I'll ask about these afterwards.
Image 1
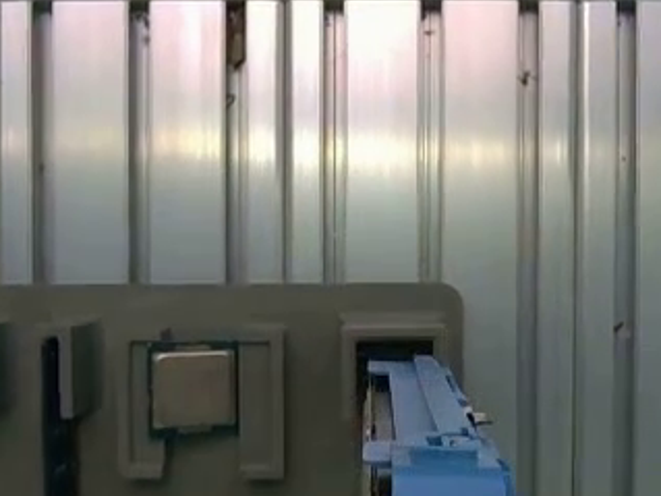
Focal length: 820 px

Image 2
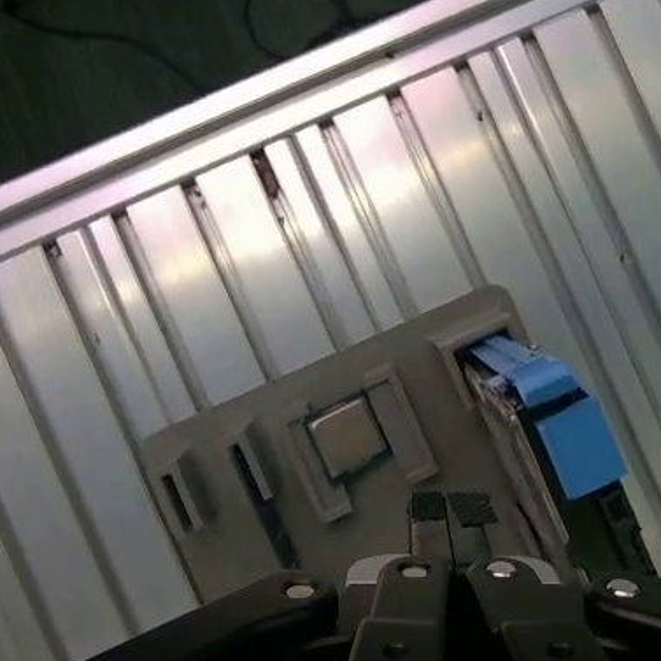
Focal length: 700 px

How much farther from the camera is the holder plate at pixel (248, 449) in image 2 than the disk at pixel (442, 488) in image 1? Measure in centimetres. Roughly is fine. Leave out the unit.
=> 21
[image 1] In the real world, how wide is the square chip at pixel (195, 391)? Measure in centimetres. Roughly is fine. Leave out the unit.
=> 3
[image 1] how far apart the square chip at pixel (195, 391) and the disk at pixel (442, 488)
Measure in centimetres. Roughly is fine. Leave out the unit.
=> 21
